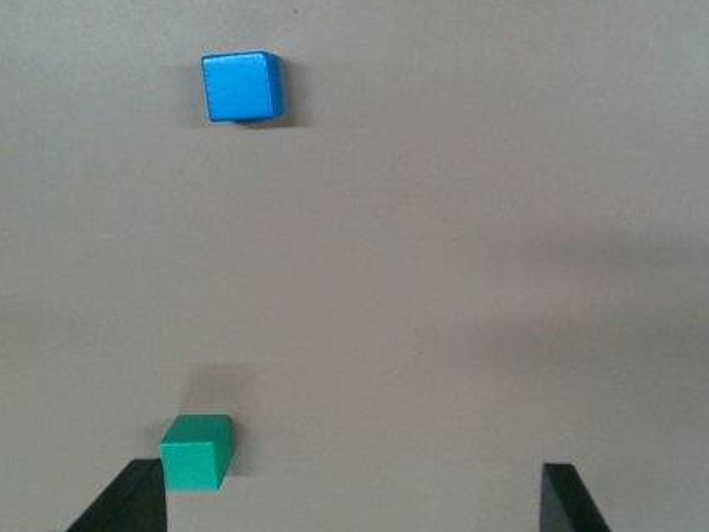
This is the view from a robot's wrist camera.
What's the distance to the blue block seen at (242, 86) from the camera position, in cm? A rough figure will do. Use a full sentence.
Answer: Measured from the camera, the blue block seen at (242, 86) is 49 cm away.
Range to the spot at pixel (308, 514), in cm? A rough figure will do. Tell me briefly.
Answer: The spot at pixel (308, 514) sits 65 cm from the camera.
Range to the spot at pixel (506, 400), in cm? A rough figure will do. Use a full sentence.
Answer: The z-distance from the camera to the spot at pixel (506, 400) is 60 cm.
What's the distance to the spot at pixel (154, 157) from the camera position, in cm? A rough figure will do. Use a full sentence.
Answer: The range from the camera to the spot at pixel (154, 157) is 56 cm.
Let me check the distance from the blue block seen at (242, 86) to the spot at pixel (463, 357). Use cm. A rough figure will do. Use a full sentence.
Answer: The actual distance between the blue block seen at (242, 86) and the spot at pixel (463, 357) is close to 31 cm.
